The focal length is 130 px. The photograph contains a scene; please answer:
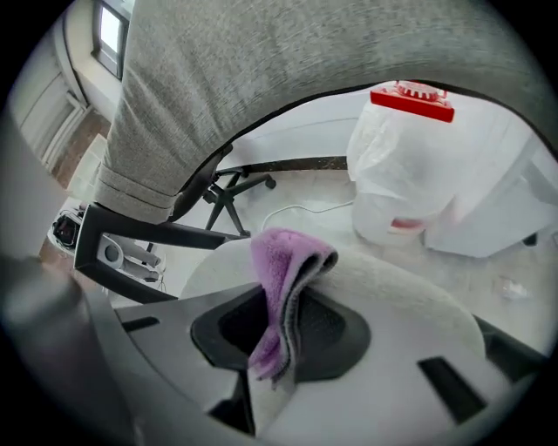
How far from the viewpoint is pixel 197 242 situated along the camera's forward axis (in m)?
0.214

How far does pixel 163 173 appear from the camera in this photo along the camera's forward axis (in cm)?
12.2

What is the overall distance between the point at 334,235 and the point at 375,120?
0.463 m

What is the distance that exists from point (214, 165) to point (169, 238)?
1.415 feet

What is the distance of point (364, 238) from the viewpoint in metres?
0.486

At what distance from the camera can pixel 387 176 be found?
18.4 centimetres

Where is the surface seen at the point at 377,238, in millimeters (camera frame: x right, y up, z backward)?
(328, -69, -394)

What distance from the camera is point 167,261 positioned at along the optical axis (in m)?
1.241

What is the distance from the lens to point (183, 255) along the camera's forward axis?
1.104 m

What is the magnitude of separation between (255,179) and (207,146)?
0.748 metres

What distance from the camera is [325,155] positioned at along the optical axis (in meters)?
0.638

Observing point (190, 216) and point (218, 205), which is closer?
point (218, 205)

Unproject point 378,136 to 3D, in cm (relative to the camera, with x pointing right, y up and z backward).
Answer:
(15.8, 13.6, -16.7)

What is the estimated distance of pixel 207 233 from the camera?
23.3 centimetres

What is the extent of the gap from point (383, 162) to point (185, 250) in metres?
1.549

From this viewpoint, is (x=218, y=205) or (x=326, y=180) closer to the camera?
(x=326, y=180)

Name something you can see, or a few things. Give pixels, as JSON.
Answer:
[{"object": "seat", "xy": [401, 292]}, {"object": "cloth", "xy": [283, 271]}]

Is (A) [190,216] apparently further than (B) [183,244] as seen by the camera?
Yes
